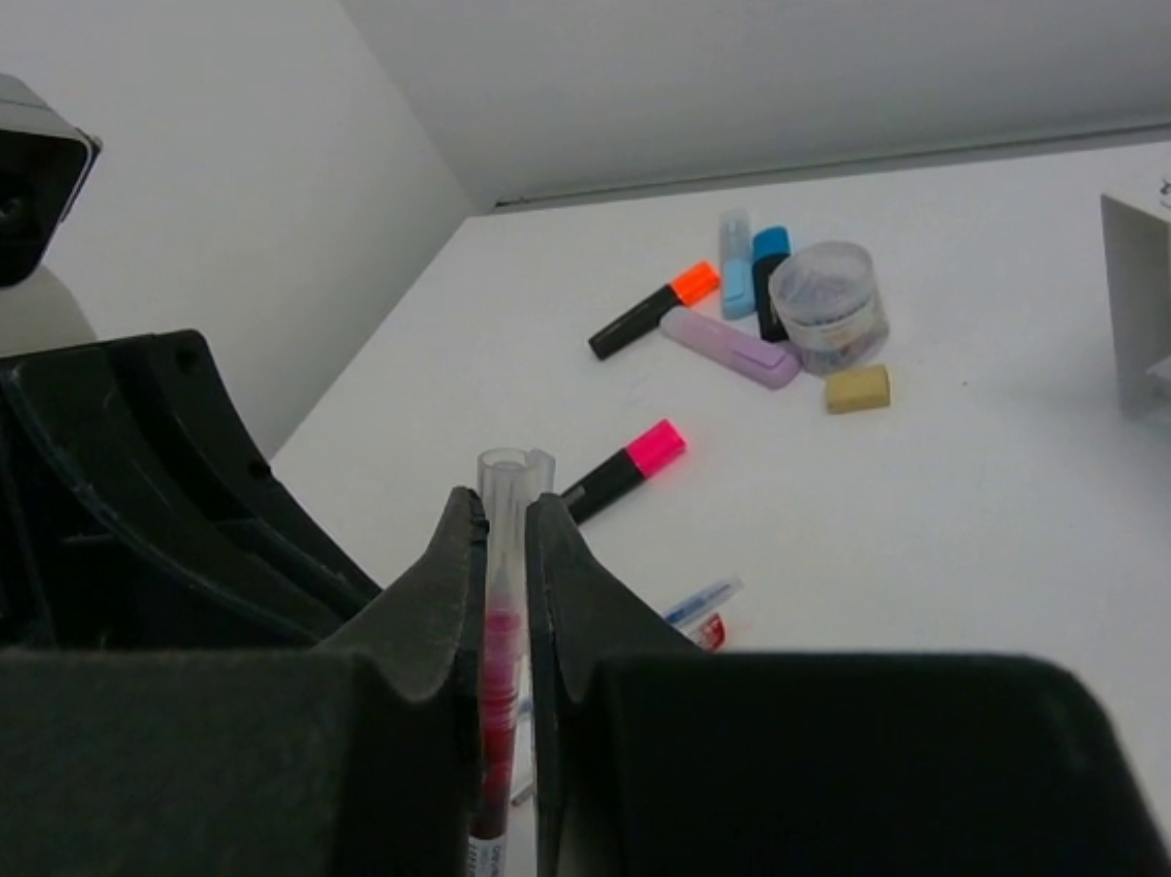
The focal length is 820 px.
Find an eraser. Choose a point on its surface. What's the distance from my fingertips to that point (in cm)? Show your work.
Where the fingertips would meet: pixel (509, 515), depth: about 14.9 cm
Eraser: pixel (856, 391), depth: about 45.0 cm
Ahead = object depth - fingertip depth = 45.0 - 14.9 = 30.1 cm
Right of the fingertips: about 18.8 cm
Down from the fingertips: about -2.2 cm
Total distance = sqrt(ahead^2 + right^2 + down^2) = sqrt(30.1^2 + 18.8^2 + (-2.2)^2) = 35.6 cm
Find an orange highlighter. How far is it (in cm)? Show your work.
Location: (701, 279)
Opposite edges: (593, 351), (715, 270)
Apparent span = sqrt((715 - 593)^2 + (351 - 270)^2) = 146 px
Real span: about 10.6 cm
Distance from the camera = focal length * real span / apparent span = 820 * 10.6 / 146 = 59.5 cm
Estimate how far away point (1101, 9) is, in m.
0.511
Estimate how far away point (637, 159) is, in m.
0.818
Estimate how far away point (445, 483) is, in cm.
59.9
